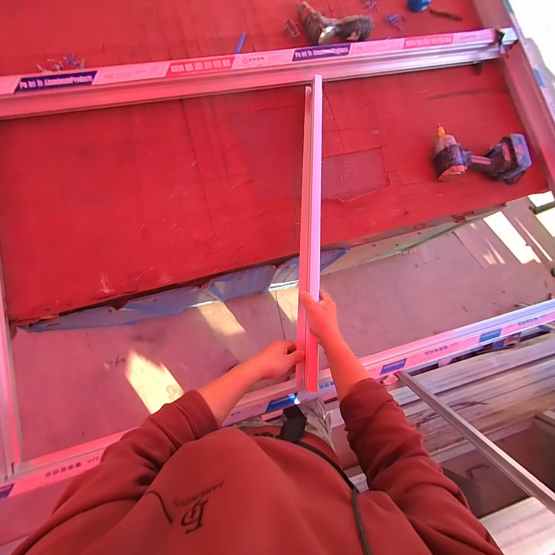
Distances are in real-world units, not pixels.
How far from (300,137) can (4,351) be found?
88.8 centimetres

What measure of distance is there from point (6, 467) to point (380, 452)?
729 mm

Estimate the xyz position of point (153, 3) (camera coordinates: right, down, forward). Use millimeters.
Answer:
(-363, -803, 711)

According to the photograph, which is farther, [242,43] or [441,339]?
[242,43]

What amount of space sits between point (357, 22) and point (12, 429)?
137.8 centimetres

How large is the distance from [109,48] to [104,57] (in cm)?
3.2

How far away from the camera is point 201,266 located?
63.4 centimetres

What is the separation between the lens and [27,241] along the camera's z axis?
0.599 m

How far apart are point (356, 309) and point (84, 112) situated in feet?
4.525

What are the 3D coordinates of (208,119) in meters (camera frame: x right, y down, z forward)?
(-0.195, -0.450, 0.689)

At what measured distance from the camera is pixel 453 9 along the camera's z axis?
87.7 centimetres

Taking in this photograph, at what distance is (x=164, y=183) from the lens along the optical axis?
25.52 inches

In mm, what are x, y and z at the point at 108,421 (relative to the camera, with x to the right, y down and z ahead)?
(-877, 743, 1257)

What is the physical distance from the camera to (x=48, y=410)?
112.4 centimetres

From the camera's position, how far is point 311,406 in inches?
32.57

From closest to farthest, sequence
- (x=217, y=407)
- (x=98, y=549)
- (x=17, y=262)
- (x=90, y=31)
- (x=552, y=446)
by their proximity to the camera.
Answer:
(x=98, y=549) < (x=217, y=407) < (x=17, y=262) < (x=90, y=31) < (x=552, y=446)

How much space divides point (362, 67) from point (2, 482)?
129.1cm

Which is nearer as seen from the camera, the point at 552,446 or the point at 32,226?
the point at 32,226

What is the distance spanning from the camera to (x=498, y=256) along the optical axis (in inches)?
63.35

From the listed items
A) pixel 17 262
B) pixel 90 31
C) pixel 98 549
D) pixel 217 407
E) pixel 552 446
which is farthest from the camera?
pixel 552 446

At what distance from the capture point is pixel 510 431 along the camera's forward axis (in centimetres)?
139.5

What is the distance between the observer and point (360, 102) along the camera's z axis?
74.9 cm

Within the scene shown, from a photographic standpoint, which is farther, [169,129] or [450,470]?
[450,470]
